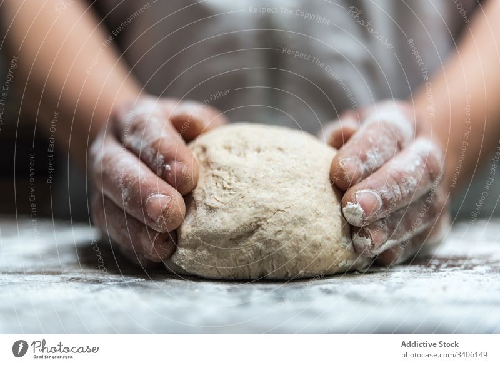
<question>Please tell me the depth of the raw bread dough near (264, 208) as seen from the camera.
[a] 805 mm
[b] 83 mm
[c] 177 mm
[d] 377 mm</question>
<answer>d</answer>
